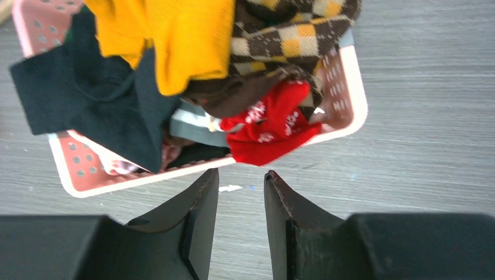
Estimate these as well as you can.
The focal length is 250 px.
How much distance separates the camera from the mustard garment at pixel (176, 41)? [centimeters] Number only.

16.9

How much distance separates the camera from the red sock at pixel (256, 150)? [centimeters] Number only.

20.0

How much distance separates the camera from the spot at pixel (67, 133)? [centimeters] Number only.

26.2

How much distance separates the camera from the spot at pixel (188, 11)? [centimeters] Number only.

16.8

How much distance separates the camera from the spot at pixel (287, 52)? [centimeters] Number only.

17.0

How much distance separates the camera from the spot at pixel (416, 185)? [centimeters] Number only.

26.3

